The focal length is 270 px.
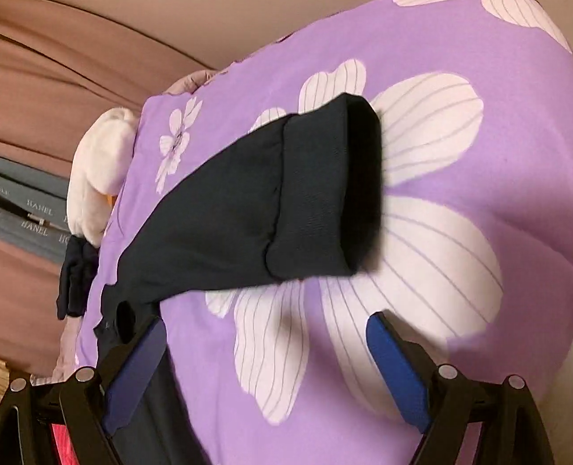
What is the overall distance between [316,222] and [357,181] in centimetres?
3.3

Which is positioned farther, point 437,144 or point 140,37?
point 140,37

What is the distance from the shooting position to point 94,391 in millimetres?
56

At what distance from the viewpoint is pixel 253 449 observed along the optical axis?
0.431ft

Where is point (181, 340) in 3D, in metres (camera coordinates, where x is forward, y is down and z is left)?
(0.247, 0.110, 0.105)

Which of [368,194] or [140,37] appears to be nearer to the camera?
[368,194]

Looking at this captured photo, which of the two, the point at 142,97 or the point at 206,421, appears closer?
the point at 206,421

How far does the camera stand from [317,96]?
0.201 meters

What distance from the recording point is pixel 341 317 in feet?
0.418

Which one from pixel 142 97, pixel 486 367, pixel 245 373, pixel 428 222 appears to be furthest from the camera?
pixel 142 97

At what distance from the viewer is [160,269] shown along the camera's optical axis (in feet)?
0.891

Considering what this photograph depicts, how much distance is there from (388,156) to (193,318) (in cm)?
21.6

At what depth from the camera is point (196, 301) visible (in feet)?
0.802

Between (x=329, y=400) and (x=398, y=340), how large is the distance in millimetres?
54

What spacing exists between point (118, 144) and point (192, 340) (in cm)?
72.2

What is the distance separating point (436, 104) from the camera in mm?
115

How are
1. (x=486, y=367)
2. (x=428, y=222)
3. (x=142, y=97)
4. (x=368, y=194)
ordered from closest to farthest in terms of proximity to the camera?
(x=486, y=367) < (x=428, y=222) < (x=368, y=194) < (x=142, y=97)

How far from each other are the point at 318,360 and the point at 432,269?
0.072 meters

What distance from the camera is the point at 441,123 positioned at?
111mm

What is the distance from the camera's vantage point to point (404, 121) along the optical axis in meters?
0.129

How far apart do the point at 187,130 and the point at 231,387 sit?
0.489 metres

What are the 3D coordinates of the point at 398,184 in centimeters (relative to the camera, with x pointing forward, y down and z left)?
(12.3, -2.3, -5.4)

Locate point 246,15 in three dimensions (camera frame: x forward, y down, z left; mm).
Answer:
(768, -806, 130)
